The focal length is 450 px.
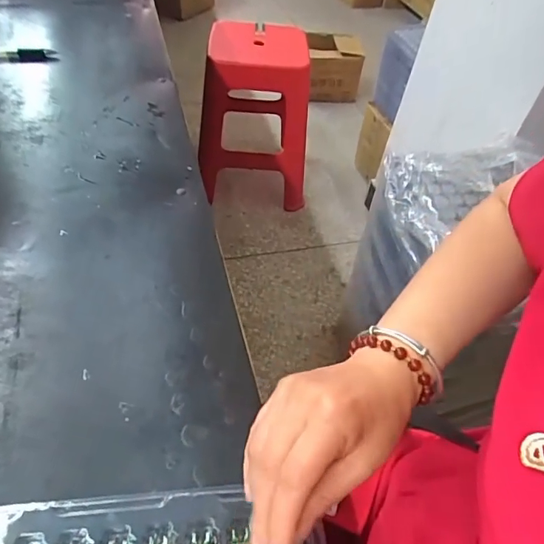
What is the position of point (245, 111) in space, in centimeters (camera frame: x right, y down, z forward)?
(-9.7, -59.6, 164.9)

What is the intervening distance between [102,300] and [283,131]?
1.479m

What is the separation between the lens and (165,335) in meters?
0.359

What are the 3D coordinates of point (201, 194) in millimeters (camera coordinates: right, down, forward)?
(-77, -84, 486)

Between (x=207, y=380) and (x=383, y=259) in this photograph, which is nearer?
(x=207, y=380)

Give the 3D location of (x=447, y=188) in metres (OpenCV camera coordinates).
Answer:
(0.299, -0.143, 0.769)

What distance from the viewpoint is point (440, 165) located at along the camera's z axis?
0.782 metres

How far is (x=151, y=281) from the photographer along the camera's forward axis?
399mm

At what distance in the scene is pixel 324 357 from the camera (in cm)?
116.4

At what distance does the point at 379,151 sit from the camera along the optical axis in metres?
1.590

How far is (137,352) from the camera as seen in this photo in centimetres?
35.3

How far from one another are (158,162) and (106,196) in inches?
2.91

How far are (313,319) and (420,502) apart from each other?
94.5 cm

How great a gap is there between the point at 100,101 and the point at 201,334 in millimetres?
395

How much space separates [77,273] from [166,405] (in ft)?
0.513

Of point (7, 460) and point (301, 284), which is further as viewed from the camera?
point (301, 284)

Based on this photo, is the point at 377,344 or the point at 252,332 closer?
the point at 377,344

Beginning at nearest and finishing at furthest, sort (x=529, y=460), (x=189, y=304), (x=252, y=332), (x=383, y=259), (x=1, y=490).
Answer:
(x=529, y=460) < (x=1, y=490) < (x=189, y=304) < (x=383, y=259) < (x=252, y=332)

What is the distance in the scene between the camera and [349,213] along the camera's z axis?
1.539 m

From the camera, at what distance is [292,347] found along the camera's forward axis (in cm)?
116.9

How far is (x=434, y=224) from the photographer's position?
67.6cm

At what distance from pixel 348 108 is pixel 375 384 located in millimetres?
1946

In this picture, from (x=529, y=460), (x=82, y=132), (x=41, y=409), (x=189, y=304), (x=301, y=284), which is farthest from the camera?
(x=301, y=284)
